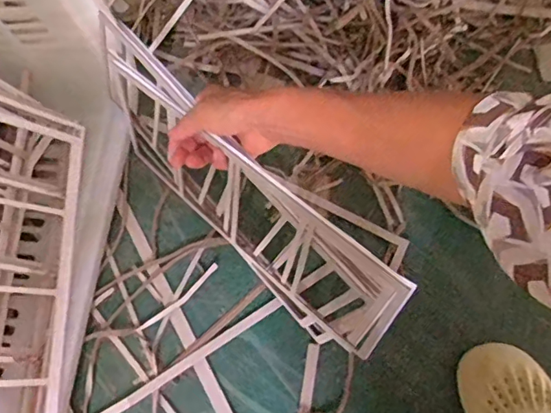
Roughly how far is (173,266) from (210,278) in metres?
0.05

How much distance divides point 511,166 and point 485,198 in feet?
0.07

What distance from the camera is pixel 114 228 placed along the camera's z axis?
0.63 meters

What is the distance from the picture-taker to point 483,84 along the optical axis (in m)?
0.72

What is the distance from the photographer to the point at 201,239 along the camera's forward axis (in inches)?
24.53

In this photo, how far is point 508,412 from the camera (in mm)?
544

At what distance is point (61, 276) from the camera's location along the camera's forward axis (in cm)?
57.0

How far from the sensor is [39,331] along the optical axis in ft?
1.78

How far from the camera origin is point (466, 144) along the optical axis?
1.007 ft

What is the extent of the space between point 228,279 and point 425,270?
24.4 centimetres

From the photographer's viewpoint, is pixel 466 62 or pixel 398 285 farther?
pixel 466 62

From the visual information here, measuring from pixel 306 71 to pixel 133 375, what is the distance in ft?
1.51

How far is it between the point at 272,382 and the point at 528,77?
1.839ft

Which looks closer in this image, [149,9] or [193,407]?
[193,407]

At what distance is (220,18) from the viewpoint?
703 millimetres

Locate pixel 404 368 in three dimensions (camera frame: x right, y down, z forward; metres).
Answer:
(0.149, 0.187, 0.593)

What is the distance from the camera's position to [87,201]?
610 mm

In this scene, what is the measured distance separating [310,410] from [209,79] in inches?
17.81

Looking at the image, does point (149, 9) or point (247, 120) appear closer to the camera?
point (247, 120)

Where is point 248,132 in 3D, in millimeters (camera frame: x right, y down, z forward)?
(-24, -66, 443)

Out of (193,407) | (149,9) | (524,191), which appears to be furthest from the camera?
(149,9)

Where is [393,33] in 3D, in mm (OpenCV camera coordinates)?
(158, -231, 678)

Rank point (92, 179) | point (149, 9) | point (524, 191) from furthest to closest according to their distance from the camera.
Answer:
point (149, 9), point (92, 179), point (524, 191)
